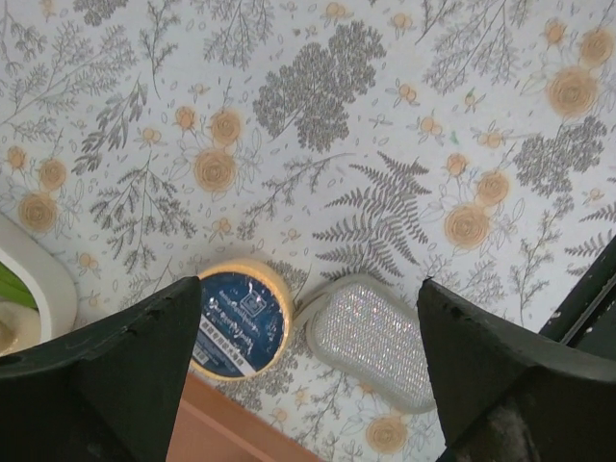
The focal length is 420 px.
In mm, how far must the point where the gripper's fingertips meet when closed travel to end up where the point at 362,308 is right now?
233

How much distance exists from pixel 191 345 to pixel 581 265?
0.371 m

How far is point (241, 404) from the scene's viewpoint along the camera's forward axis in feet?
1.337

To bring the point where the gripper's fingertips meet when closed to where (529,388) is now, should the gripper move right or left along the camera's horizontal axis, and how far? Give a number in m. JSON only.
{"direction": "right", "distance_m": 0.039}

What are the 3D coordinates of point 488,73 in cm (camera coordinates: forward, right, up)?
(36.2, 15.9, 13.9)

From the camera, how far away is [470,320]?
10.0 centimetres

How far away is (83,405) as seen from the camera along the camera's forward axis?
0.244 ft

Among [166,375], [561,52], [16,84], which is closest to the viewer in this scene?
[166,375]

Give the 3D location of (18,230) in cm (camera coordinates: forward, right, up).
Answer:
(40.0, -28.0, 0.0)

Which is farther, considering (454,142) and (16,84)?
(16,84)

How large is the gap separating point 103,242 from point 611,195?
1.554 ft

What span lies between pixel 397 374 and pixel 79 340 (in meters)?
0.332

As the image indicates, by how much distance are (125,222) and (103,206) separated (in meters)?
0.027

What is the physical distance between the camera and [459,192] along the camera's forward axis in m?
0.373

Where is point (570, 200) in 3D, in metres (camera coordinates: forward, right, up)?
(0.366, 0.236, 0.027)

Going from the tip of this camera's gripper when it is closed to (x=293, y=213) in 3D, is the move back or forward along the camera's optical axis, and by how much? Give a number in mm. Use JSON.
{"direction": "forward", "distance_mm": 237}

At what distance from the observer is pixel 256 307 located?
0.358 metres

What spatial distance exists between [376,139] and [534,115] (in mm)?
140

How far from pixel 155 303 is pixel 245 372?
0.886 ft

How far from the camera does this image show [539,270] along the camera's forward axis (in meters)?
0.374

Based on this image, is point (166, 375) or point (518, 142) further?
point (518, 142)

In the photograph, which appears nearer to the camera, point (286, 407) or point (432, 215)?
point (432, 215)

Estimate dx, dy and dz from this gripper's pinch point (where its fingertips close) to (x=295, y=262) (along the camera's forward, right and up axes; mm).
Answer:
(241, -12, -9)

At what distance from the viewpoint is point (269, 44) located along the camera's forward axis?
37.4 centimetres

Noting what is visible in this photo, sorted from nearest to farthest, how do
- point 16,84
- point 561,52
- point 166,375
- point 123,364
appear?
point 123,364 → point 166,375 → point 561,52 → point 16,84

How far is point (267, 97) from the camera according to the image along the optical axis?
1.242ft

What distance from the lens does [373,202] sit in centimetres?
38.0
